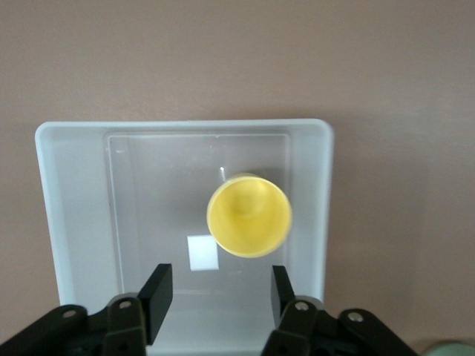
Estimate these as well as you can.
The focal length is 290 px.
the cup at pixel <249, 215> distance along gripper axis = 18.5 cm.
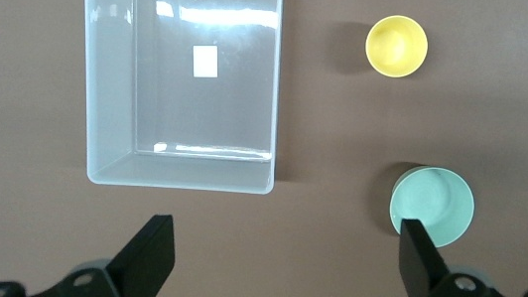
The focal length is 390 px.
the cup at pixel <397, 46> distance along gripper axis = 39.7 cm.
